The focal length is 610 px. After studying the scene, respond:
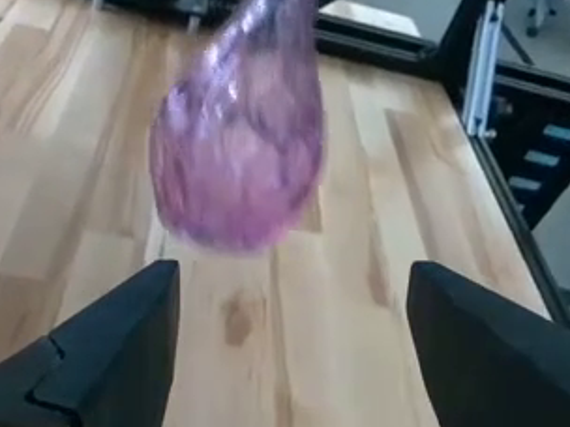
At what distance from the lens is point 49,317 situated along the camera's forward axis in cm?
35.3

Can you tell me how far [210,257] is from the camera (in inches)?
16.84

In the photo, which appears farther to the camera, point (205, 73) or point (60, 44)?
point (60, 44)

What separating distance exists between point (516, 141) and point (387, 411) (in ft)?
1.738

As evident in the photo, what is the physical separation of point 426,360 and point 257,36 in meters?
0.127

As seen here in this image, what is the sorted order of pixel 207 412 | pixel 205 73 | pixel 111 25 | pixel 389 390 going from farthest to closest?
pixel 111 25
pixel 389 390
pixel 207 412
pixel 205 73

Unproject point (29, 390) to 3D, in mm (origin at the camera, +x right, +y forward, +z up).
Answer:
(-26, 62, -18)

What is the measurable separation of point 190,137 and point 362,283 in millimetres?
284

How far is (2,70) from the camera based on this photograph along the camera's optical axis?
0.512 m

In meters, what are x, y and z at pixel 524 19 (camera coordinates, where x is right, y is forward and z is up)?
(1.452, 3.727, 1.186)

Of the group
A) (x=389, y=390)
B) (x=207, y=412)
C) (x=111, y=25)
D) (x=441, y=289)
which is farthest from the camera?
(x=111, y=25)

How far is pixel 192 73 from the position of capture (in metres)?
0.198

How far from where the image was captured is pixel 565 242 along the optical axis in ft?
7.405

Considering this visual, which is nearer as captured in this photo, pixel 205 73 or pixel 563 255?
pixel 205 73

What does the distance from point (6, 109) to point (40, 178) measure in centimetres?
8.6

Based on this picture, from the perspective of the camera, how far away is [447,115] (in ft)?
2.282

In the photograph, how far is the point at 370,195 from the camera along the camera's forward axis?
1.763ft

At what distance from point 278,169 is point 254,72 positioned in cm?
3.3

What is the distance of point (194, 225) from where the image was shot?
0.204 meters

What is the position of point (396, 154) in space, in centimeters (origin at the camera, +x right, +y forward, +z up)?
(10.8, 60.1, 5.9)

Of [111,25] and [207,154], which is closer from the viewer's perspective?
[207,154]

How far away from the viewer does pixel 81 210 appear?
421 mm

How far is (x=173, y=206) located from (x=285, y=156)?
0.041 m
